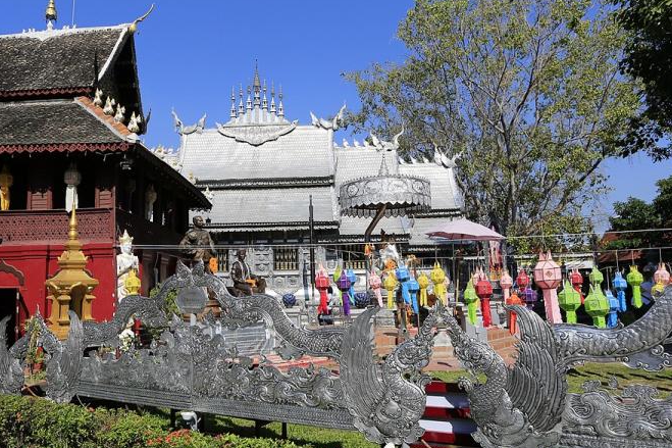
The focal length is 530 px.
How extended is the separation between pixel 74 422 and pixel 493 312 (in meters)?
14.4

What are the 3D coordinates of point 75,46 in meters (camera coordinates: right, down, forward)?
(-9.75, -6.65, 19.05)

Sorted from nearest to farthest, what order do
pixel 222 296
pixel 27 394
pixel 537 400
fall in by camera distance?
pixel 537 400 → pixel 222 296 → pixel 27 394

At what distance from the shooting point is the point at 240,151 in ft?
105

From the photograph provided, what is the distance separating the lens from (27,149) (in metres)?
13.6

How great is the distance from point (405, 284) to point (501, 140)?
16.5 meters

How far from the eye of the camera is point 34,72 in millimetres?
17700

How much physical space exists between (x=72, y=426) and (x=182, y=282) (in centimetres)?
203

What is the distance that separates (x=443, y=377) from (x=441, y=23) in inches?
774

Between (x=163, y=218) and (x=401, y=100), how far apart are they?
1654 centimetres

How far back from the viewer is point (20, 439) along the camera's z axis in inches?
242

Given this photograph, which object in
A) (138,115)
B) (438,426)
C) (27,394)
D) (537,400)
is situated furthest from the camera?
(138,115)

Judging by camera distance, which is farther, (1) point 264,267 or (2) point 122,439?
(1) point 264,267

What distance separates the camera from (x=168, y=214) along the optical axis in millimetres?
20990

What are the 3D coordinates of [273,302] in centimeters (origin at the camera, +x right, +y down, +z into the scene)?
(-69, 86, 573)

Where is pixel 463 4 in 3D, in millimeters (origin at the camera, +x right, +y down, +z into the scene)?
(5797, -10082, 25012)

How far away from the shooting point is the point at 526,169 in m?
26.6

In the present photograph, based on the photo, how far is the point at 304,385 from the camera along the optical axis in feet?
16.9

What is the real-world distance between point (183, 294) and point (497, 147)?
22725 mm

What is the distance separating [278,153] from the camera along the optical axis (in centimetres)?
3158

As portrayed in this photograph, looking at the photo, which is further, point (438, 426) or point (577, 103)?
point (577, 103)

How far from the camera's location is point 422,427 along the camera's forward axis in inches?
186

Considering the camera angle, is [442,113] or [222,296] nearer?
[222,296]
